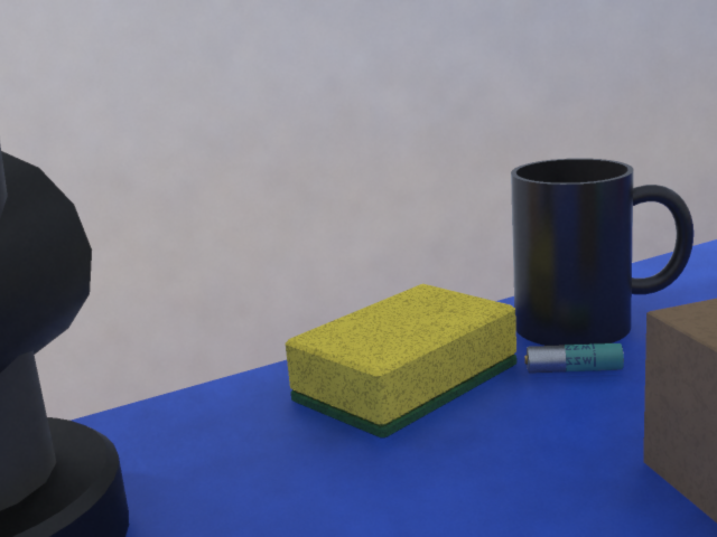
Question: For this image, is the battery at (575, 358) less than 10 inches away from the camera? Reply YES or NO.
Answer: NO.

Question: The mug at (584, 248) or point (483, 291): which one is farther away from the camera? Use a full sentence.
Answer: Between the mug at (584, 248) and point (483, 291), the more distant from the lens is point (483, 291).

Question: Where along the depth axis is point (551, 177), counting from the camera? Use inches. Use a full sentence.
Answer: The distance from the camera to point (551, 177) comes out to 21.5 inches.

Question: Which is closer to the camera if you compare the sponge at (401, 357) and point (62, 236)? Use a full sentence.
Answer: Checking the sponge at (401, 357) against point (62, 236), the one with less depth is point (62, 236).

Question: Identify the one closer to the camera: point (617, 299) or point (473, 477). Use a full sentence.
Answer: Of point (617, 299) and point (473, 477), the camera is closer to point (473, 477).

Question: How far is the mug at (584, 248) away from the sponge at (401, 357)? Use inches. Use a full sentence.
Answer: distance from the mug at (584, 248) to the sponge at (401, 357) is roughly 5.1 inches

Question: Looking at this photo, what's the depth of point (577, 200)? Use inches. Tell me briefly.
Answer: The distance from the camera to point (577, 200) is 19.0 inches.

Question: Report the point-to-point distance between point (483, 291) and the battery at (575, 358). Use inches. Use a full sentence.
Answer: The real-world distance between point (483, 291) and the battery at (575, 358) is approximately 20.7 inches.

